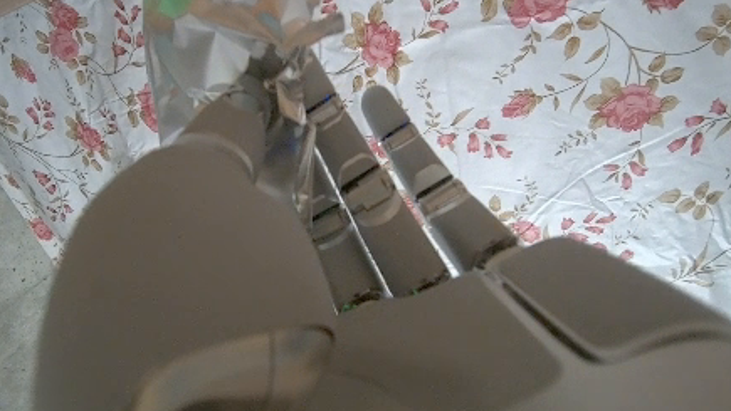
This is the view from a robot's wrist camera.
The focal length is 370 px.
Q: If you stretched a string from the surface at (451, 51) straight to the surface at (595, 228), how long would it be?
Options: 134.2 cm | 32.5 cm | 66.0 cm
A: 32.5 cm
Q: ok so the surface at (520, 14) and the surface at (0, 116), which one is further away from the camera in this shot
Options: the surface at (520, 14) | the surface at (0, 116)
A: the surface at (0, 116)
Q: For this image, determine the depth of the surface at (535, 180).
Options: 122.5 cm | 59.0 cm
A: 59.0 cm
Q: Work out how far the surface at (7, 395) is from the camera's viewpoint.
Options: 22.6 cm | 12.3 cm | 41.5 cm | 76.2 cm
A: 76.2 cm
